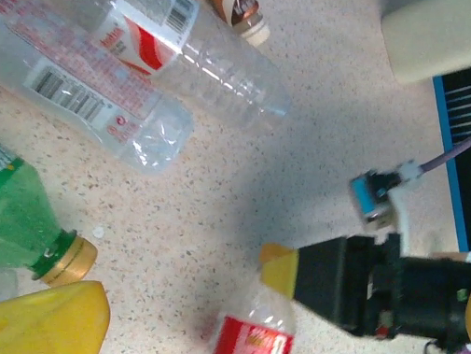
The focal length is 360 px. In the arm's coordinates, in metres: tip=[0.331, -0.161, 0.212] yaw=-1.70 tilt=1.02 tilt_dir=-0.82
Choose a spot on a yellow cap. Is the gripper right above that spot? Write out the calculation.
Yellow cap: pixel (74, 264)
Where the gripper would land: (61, 275)
Offset right in the image ~ -0.006 m (as if seen from straight overhead; perspective puts the point's pixel right of the landing spot)
Offset up in the image ~ 0.007 m
Image right, in the arm's axes = (cos(yaw), sin(yaw)) = (cos(-1.70), sin(-1.70)) = (-0.129, -0.992)
Image up, in the arm's axes = (-sin(yaw), cos(yaw)) = (0.992, -0.129)
Move = offset right * image right + offset up * image up = -0.006 * (-0.129, -0.992) + 0.007 * (0.992, -0.129) = (0.008, 0.005) m
Goal = tip + move = (0.331, -0.161) + (0.008, 0.005) = (0.339, -0.156) m
Length of the move = sqrt(0.008**2 + 0.005**2) = 0.009 m
Lined up (within 0.02 m)? 0.009 < 0.02, so yes
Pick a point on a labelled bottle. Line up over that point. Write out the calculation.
Labelled bottle: pixel (43, 58)
Where the gripper would land: (61, 275)
Offset right in the image ~ -0.038 m
Offset up in the image ~ 0.116 m
Image right, in the arm's axes = (cos(yaw), sin(yaw)) = (cos(-1.70), sin(-1.70)) = (-0.129, -0.992)
Image up, in the arm's axes = (-sin(yaw), cos(yaw)) = (0.992, -0.129)
Move = offset right * image right + offset up * image up = -0.038 * (-0.129, -0.992) + 0.116 * (0.992, -0.129) = (0.120, 0.023) m
Goal = tip + move = (0.331, -0.161) + (0.120, 0.023) = (0.451, -0.138) m
Length of the move = sqrt(0.120**2 + 0.023**2) = 0.122 m
Lined up to begin with (within 0.02 m)? 0.122 >= 0.02, so no
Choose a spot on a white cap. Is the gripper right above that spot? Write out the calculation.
White cap: pixel (258, 33)
Where the gripper would land: (61, 275)
Offset right in the image ~ 0.129 m
Offset up in the image ~ 0.220 m
Image right, in the arm's axes = (cos(yaw), sin(yaw)) = (cos(-1.70), sin(-1.70)) = (-0.129, -0.992)
Image up, in the arm's axes = (-sin(yaw), cos(yaw)) = (0.992, -0.129)
Move = offset right * image right + offset up * image up = 0.129 * (-0.129, -0.992) + 0.220 * (0.992, -0.129) = (0.202, -0.156) m
Goal = tip + move = (0.331, -0.161) + (0.202, -0.156) = (0.533, -0.317) m
Length of the move = sqrt(0.202**2 + (-0.156)**2) = 0.255 m
Lined up (within 0.02 m)? 0.255 >= 0.02, so no
